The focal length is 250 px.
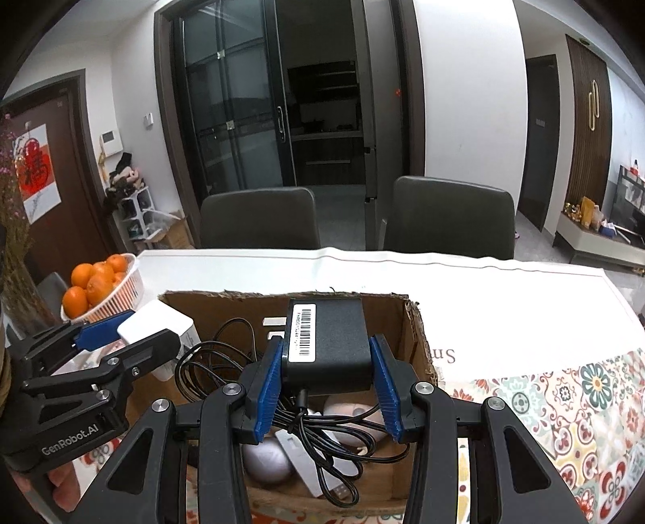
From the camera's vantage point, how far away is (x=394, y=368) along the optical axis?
0.287ft

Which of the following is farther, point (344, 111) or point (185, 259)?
point (344, 111)

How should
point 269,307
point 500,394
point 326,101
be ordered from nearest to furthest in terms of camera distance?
1. point 269,307
2. point 500,394
3. point 326,101

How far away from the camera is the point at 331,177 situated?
3.070 meters

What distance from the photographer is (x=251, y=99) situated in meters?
1.108

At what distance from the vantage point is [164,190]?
1440mm

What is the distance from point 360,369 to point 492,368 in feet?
0.909

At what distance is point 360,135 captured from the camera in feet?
8.760

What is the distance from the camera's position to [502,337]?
0.300 meters

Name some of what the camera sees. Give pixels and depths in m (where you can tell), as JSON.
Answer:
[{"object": "patterned cloth", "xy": [564, 395]}, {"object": "black power adapter", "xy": [327, 347], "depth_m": 0.109}]

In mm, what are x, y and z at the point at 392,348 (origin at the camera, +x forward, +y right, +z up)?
(214, 60, -64)

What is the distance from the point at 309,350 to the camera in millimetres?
108

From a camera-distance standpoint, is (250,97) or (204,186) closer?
(250,97)

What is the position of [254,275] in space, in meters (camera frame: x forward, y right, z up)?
(0.491, -0.144, 0.005)

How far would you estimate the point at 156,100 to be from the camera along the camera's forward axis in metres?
1.028

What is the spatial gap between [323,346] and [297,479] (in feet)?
0.589

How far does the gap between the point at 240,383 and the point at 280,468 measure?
0.552 feet

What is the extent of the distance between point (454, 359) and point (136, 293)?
2.046 feet
